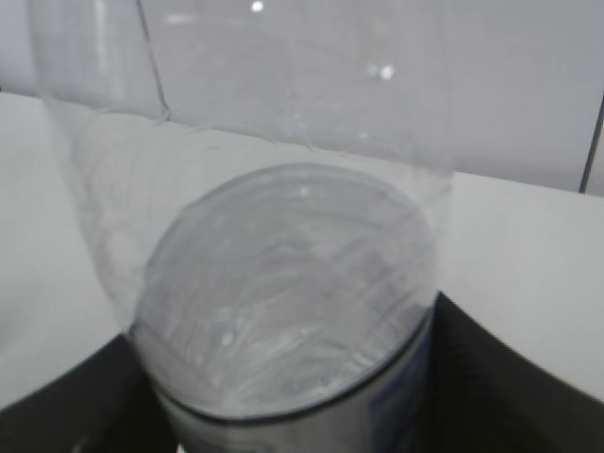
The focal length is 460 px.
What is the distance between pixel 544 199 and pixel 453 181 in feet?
0.202

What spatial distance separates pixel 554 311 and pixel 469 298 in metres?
0.041

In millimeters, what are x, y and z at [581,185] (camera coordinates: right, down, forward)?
(203, -17, 342)

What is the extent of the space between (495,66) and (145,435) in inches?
13.14

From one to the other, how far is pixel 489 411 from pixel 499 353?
0.43 inches

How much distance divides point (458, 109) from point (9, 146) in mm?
417

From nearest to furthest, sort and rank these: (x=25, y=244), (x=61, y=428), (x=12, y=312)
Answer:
(x=61, y=428)
(x=12, y=312)
(x=25, y=244)

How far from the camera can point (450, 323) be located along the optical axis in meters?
0.092

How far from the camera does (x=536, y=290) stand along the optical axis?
0.823ft

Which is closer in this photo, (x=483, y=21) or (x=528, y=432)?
(x=528, y=432)

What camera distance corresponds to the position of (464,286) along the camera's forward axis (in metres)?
0.256

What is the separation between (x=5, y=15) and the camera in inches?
21.40

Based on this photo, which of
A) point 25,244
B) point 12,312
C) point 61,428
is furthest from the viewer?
point 25,244

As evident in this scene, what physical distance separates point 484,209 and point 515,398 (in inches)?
10.52

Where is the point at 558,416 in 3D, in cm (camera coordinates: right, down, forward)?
(3.5, 2.9, 6.5)

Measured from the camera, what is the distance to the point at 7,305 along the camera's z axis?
26.2 cm

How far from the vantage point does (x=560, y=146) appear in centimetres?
33.6

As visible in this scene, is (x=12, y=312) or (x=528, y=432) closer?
(x=528, y=432)

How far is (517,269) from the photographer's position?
0.871 feet

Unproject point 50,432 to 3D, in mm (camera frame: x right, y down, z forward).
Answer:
(-34, 30, 62)

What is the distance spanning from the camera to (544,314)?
0.774 ft

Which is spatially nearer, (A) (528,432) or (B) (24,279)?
(A) (528,432)

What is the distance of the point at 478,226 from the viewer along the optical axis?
30.1cm
